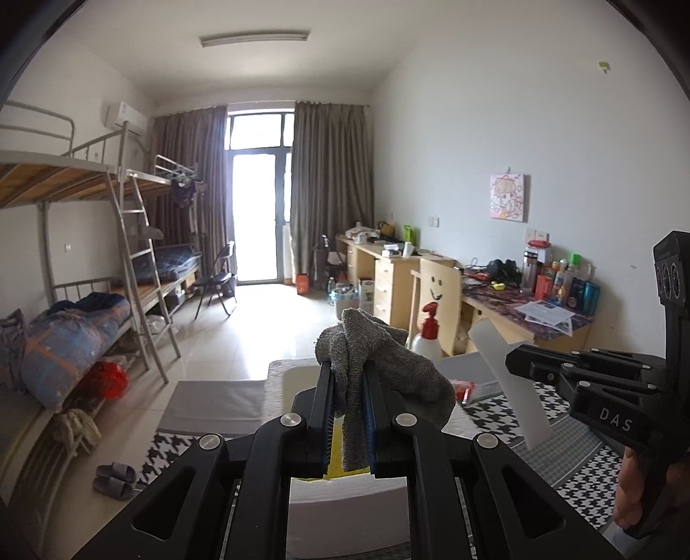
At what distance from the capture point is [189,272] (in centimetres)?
284.6

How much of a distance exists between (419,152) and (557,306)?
2037mm

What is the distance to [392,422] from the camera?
0.073 m

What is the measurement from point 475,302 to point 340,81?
368.4 cm

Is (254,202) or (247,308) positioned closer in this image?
(247,308)

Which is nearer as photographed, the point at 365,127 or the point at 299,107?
the point at 299,107

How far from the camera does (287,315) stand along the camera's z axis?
109.70 inches

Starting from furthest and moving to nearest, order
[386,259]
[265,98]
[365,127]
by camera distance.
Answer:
[365,127]
[265,98]
[386,259]

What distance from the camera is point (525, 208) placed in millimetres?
1232

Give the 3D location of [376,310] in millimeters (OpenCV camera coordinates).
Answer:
(254, 88, 2288)

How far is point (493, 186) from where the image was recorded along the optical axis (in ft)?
4.763

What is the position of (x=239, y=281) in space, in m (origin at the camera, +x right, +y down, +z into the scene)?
(-1.607, -0.274, 3.741)

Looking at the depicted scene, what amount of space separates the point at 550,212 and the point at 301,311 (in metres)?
2.495

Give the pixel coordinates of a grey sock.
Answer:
(384, 371)

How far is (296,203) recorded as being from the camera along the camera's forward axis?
3.468 metres

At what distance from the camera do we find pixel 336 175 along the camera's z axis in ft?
11.411

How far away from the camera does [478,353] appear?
0.609m

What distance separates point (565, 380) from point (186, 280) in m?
3.458
